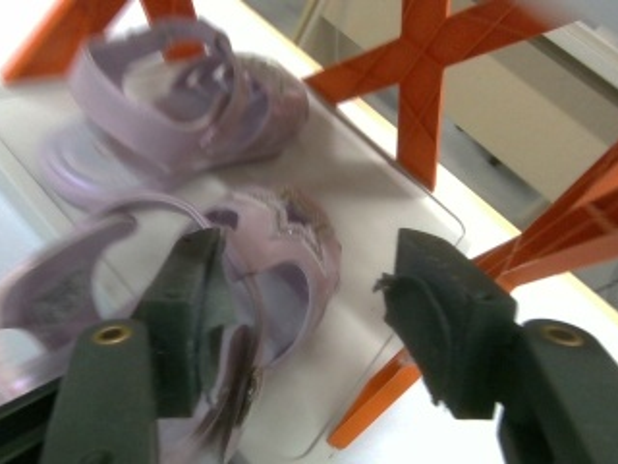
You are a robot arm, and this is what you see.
1. Can the hand, opened 2 inches, get around the lilac strapped sandal at [197, 130]? (yes/no)
No.
2. camera to the lilac strapped sandal at [197, 130] distance pls
I need it in inches. No need to be exact.
7
